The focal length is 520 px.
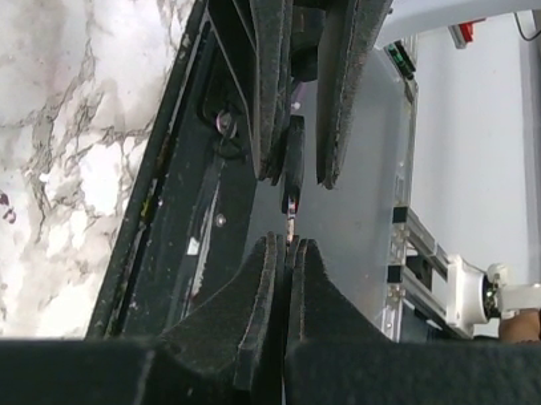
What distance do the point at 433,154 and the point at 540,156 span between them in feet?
1.609

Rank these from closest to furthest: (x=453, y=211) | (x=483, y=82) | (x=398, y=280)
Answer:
1. (x=398, y=280)
2. (x=453, y=211)
3. (x=483, y=82)

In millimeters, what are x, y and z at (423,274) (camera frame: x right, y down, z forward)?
(301, 141, 1010)

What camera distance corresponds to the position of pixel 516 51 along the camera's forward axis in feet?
8.521

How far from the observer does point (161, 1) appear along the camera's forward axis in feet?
1.566

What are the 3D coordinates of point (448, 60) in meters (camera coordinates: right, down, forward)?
(0.958, -0.765, 2.708)

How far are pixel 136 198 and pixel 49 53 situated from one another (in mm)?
127

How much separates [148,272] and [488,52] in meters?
2.699

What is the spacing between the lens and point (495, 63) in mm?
2630

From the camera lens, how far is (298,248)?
132mm

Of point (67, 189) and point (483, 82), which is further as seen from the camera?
point (483, 82)

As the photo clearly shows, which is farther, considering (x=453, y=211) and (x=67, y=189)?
(x=453, y=211)

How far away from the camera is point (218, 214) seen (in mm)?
517

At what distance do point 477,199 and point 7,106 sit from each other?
7.661ft

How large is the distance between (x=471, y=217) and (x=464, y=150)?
14.05 inches

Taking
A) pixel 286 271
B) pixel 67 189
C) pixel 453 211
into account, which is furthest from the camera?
pixel 453 211

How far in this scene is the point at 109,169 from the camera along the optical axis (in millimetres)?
416

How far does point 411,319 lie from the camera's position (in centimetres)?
94.1

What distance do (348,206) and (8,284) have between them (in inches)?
20.33

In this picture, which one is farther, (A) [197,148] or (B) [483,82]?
(B) [483,82]

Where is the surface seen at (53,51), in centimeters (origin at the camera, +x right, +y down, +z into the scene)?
(-15.5, -10.9, 38.2)

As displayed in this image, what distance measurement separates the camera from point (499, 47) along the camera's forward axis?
2.648m

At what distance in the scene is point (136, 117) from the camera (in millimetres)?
442
